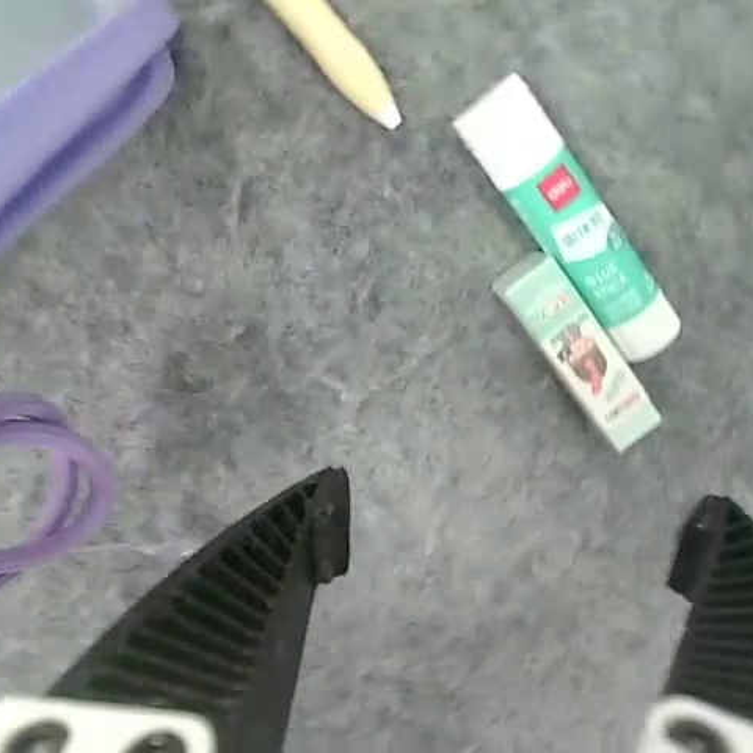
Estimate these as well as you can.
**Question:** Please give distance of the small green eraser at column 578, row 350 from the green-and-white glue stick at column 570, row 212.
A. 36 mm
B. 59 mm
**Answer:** A

